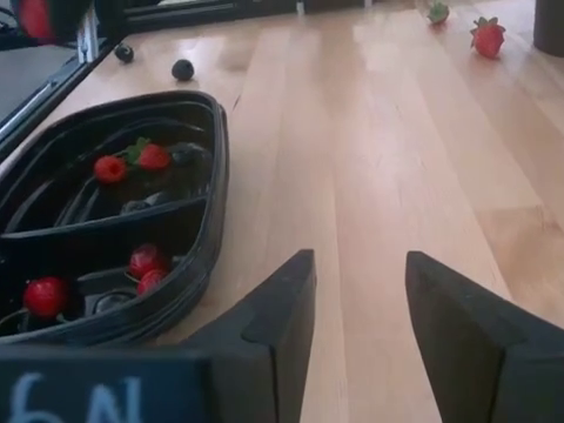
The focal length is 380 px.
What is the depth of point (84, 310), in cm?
22.1
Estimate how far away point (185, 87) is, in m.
0.450
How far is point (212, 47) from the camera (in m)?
0.535
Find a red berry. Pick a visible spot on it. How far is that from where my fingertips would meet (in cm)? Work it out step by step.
Where the fingertips would meet: pixel (366, 276), depth ≈ 10.9 cm
Red berry: pixel (45, 294), depth ≈ 21.5 cm
Forward = object depth - fingertip depth = 21.5 - 10.9 = 10.6 cm
Right of the fingertips ≈ -17.3 cm
Down from the fingertips ≈ 2.9 cm
Total distance = √(forward² + right² + down²) = √(10.6² + (-17.3)² + 2.9²) = 20.5 cm
